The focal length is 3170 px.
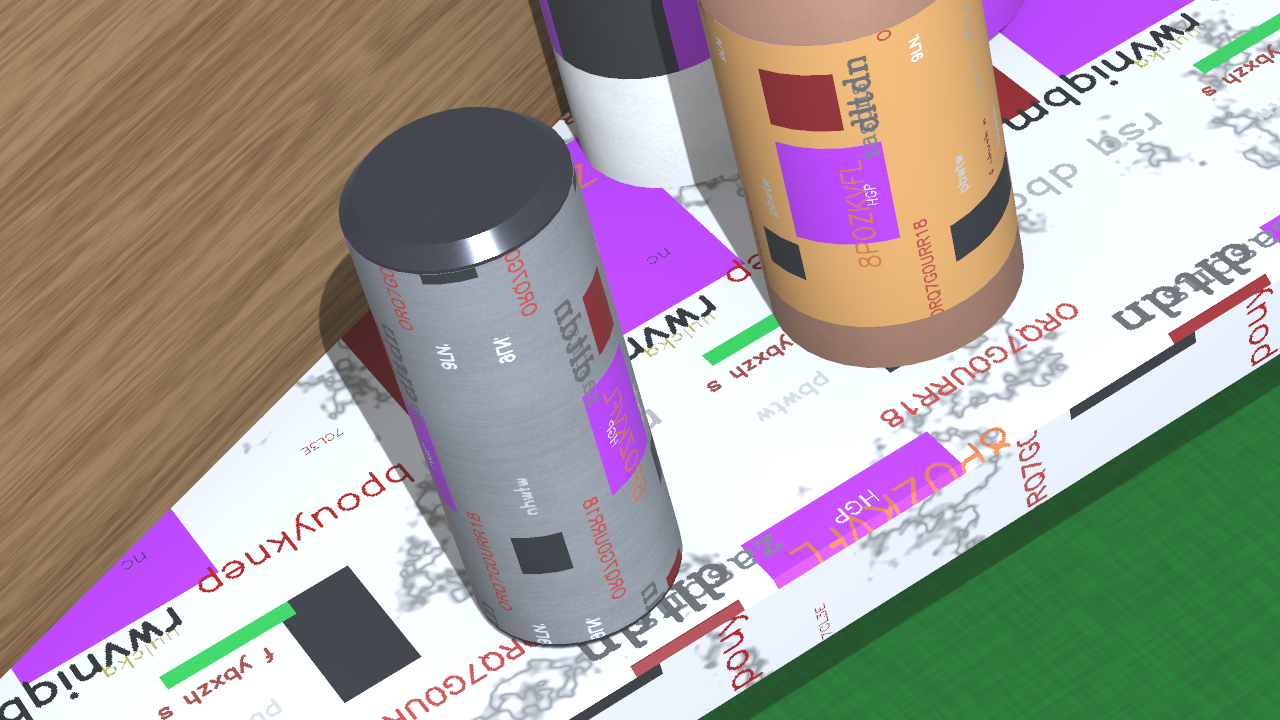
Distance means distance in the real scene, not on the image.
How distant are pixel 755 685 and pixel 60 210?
85.7cm

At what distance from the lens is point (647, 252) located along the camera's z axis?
2.844ft

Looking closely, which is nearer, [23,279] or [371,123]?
[23,279]

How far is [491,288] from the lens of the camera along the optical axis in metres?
0.684

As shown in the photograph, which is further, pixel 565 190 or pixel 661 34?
pixel 661 34

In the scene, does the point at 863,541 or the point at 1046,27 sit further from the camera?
the point at 1046,27

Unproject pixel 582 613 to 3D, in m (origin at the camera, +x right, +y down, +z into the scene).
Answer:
(-0.014, 0.061, 0.758)

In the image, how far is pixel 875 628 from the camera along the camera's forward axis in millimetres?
1587

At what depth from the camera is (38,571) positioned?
2.627 feet

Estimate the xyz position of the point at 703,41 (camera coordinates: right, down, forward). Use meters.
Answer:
(0.017, -0.086, 0.852)

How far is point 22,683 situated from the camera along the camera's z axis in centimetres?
79.9

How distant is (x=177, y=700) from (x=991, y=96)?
9.88 inches

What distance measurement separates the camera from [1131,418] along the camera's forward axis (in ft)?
2.662

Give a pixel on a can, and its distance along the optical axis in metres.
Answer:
(514, 371), 0.701 metres

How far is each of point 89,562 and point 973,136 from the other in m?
0.250

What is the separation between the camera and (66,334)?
782 millimetres

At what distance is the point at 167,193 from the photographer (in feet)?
2.607

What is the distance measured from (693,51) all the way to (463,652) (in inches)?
7.16
